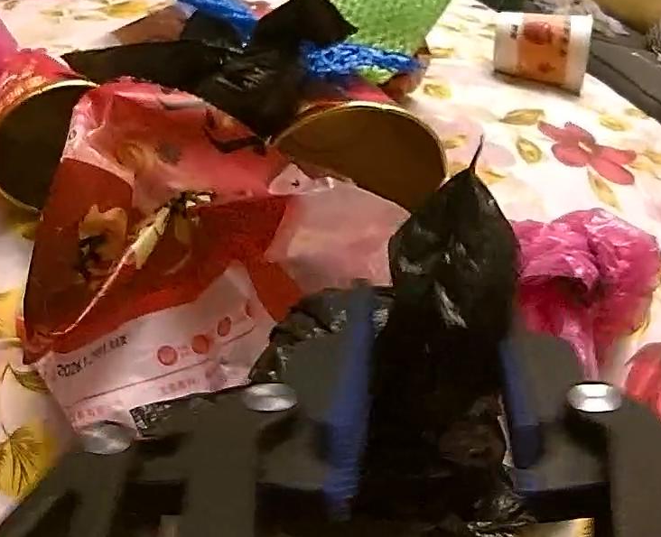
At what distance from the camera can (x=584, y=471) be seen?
0.068 meters

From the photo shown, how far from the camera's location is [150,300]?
157 mm

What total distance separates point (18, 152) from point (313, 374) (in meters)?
0.191

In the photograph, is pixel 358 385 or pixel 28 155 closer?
pixel 358 385

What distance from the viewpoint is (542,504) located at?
0.069 metres

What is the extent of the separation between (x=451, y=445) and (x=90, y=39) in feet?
1.529

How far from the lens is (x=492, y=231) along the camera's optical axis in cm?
10.1

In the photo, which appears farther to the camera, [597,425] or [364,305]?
[364,305]

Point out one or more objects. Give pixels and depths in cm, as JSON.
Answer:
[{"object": "crumpled black plastic bag", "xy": [450, 273], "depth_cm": 10.2}, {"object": "red printed bag", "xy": [152, 236], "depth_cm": 15.8}, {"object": "pink bag", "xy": [576, 273], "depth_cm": 16.6}]

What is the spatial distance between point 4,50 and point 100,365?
0.208m

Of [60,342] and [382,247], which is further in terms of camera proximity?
[382,247]

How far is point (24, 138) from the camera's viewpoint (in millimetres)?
211

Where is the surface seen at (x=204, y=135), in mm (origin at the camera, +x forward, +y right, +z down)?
(169, -41, -41)

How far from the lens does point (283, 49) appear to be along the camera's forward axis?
8.56 inches

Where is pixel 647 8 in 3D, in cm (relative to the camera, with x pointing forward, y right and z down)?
(204.8, 146.5, -118.5)

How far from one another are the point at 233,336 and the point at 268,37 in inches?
4.93

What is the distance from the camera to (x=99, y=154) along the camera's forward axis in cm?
14.5

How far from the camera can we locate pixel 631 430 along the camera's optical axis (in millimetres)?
69
